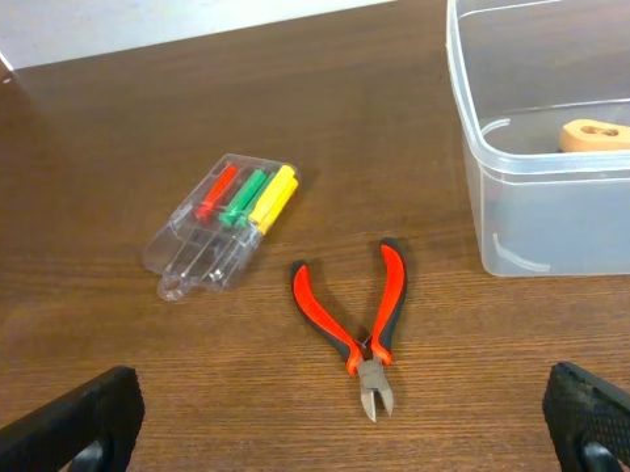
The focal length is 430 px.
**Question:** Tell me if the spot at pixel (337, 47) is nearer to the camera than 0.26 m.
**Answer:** no

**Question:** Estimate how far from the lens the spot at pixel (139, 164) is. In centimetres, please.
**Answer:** 41.3 cm

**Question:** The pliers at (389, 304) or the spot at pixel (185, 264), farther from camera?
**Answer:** the spot at pixel (185, 264)

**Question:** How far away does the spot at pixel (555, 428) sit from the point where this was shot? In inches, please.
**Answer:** 3.5 in

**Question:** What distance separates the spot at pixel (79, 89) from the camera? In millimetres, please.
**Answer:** 567 mm

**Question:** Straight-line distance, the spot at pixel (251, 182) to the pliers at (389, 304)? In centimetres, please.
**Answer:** 15.0 cm

